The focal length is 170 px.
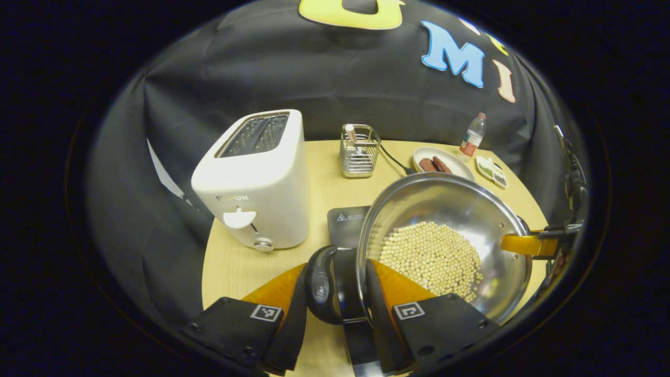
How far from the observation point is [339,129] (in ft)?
1.663

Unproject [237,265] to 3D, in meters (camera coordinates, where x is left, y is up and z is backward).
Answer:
(0.167, -0.147, -0.226)

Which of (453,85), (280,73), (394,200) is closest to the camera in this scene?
(394,200)

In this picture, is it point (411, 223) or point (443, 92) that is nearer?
point (411, 223)

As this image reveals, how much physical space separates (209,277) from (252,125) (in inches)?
12.67

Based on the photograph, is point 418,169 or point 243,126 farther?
point 418,169

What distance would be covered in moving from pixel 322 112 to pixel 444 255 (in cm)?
49.3

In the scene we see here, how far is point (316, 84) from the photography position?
14.50 inches

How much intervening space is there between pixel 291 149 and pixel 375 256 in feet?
0.565

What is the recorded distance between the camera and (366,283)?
107 mm

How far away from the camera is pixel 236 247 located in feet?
0.824

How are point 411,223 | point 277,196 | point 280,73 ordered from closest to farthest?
point 277,196
point 411,223
point 280,73

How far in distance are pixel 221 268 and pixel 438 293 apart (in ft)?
1.123

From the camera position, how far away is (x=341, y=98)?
1.368 feet

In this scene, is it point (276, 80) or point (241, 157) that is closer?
point (241, 157)

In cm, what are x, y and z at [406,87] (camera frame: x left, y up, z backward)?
(-22.8, 37.4, -40.3)

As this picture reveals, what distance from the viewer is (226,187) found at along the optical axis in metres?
0.136

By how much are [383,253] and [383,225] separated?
0.041 m

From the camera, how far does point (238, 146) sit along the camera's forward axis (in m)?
0.198

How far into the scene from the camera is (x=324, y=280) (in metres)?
0.108

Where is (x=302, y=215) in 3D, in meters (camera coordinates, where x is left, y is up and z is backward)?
(0.046, -0.040, -0.228)

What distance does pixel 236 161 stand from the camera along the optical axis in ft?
0.514

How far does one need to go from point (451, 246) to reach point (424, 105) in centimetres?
52.7
